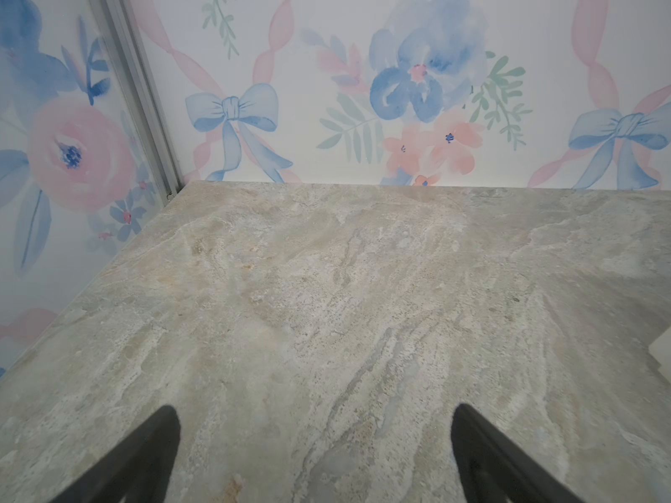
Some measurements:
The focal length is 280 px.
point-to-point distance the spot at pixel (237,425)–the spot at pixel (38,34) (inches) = 15
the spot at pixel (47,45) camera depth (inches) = 11
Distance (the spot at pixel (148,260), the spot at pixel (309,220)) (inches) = 7
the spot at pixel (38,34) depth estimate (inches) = 10
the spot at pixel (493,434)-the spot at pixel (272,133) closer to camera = spot at pixel (493,434)
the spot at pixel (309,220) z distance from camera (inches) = 14
